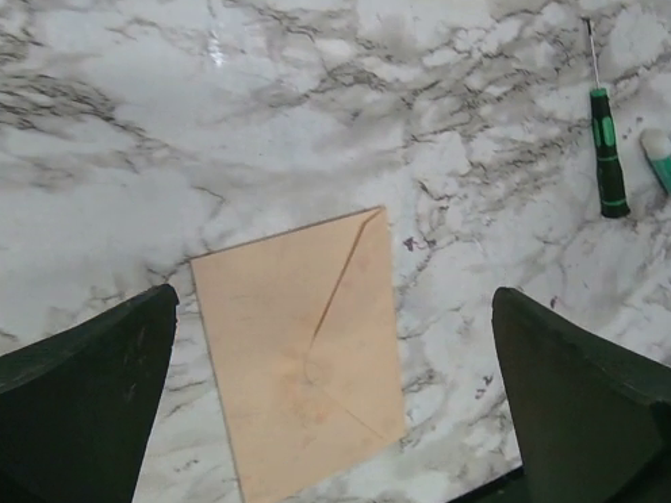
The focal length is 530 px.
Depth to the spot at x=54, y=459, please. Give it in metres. Somewhere near 0.092 metres.
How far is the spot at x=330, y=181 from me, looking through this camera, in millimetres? That's 284 millimetres.
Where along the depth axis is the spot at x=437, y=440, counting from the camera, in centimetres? 37.7 centimetres, roughly.
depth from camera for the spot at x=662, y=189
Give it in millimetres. That's 434 millimetres.
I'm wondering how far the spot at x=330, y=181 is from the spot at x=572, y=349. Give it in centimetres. It's about 20.2 centimetres.
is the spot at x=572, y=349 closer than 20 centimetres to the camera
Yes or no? Yes.
